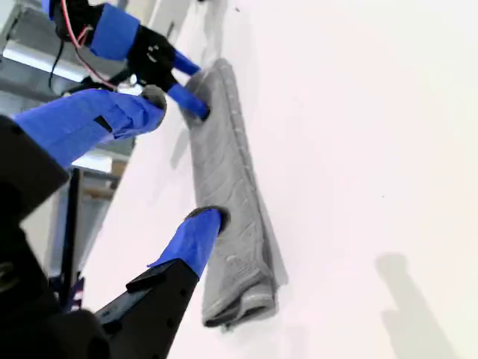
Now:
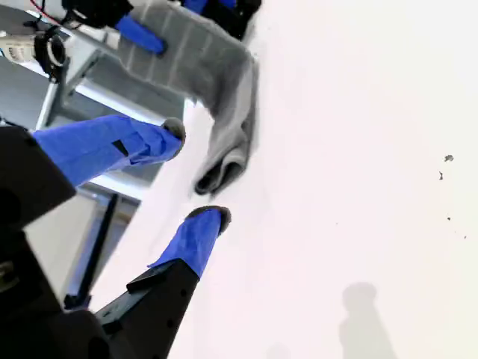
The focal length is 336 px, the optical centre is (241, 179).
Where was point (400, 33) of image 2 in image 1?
[430, 0]
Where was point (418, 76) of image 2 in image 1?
[459, 48]
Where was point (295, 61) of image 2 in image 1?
[300, 25]
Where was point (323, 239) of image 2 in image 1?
[373, 213]
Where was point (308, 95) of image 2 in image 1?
[326, 63]
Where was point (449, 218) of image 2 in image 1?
out of view
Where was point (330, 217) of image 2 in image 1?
[378, 191]
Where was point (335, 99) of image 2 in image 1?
[362, 69]
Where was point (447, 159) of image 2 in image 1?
out of view
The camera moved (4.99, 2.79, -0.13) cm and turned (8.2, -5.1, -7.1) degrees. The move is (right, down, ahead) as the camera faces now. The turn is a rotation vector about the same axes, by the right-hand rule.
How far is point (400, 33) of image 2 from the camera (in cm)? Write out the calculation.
Same point in image 1: (430, 0)
Lens distortion: small
With the camera's turn undone = (430, 0) rotated by (-8.2, 5.1, 7.1) degrees = (477, 75)
Parallax in x = 477 − 400 = 77 px
Pixels from centre = 477 − 241 = 236 px
Depth = (focal length × move right − pixels from centre × move ahead) ÷ parallax = (336 × 4.99 − 236 × (-0.13)) ÷ 77 = (1676.64 − (-30.68)) ÷ 77 = 1707.32 ÷ 77 = 22.2 cm
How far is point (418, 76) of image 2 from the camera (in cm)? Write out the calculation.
Same point in image 1: (459, 48)
Lens distortion: small
With the camera's turn undone = (459, 48) rotated by (-8.2, 5.1, 7.1) degrees = (507, 124)
Parallax in x = 507 − 418 = 89 px
Pixels from centre = 507 − 241 = 266 px
Depth = (focal length × move right − pixels from centre × move ahead) ÷ parallax = (336 × 4.99 − 266 × (-0.13)) ÷ 89 = (1676.64 − (-34.58)) ÷ 89 = 1711.22 ÷ 89 = 19.2 cm
